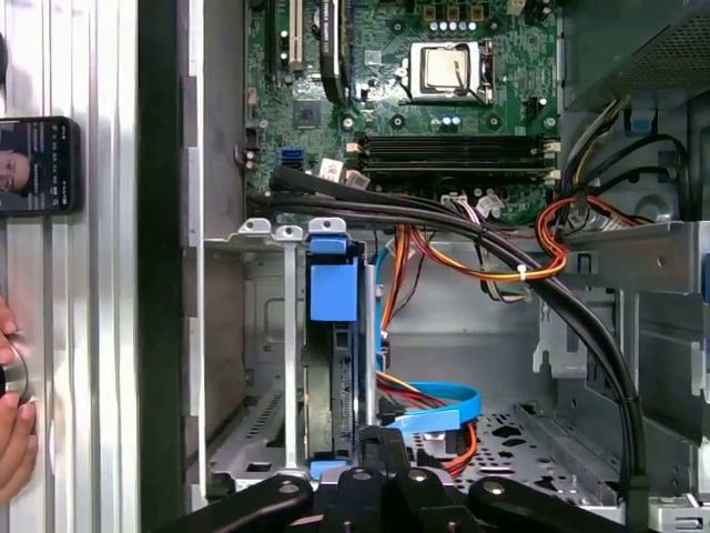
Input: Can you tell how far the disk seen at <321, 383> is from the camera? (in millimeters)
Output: 208 millimeters
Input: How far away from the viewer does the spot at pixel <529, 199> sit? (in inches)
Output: 13.4 inches
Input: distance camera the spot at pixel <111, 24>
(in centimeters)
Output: 36.4 centimeters
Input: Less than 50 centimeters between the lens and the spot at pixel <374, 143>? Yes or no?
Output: yes
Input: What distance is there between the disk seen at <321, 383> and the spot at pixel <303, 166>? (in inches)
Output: 7.5 inches
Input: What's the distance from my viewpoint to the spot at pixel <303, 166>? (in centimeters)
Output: 34.2 centimeters
